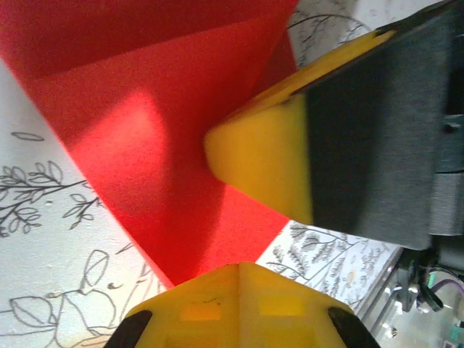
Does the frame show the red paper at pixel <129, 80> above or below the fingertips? Above.
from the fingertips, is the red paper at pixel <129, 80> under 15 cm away Yep.
